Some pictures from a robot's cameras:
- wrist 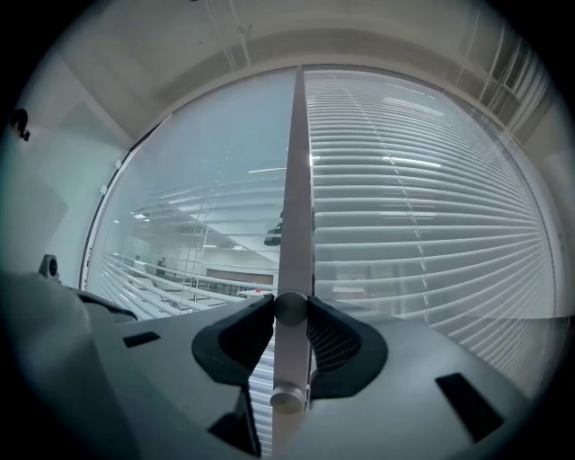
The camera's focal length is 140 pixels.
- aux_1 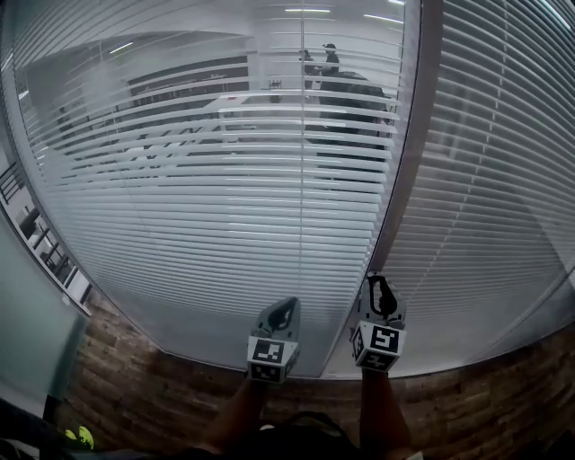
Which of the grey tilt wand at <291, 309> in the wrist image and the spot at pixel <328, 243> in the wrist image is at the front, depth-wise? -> the grey tilt wand at <291, 309> in the wrist image
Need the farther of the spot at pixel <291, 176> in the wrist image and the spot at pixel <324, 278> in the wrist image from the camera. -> the spot at pixel <291, 176> in the wrist image
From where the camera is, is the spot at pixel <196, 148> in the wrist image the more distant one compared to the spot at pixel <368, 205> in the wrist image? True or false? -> true
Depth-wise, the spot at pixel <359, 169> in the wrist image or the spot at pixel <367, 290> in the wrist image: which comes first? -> the spot at pixel <367, 290> in the wrist image
